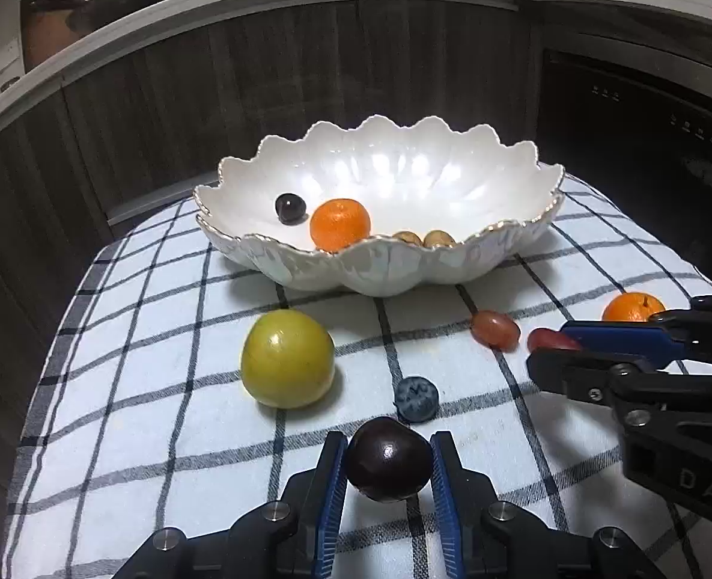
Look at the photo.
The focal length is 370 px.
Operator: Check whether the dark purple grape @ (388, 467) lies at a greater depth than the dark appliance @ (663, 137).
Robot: no
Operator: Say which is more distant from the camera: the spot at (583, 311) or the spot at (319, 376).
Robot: the spot at (583, 311)
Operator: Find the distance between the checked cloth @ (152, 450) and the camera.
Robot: 0.163 m
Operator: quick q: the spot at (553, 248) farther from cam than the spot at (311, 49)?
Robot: no
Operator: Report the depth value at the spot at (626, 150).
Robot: 0.502 m
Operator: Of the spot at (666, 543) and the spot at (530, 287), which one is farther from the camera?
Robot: the spot at (530, 287)
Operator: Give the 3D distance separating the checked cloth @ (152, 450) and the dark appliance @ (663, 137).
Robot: 0.737 m
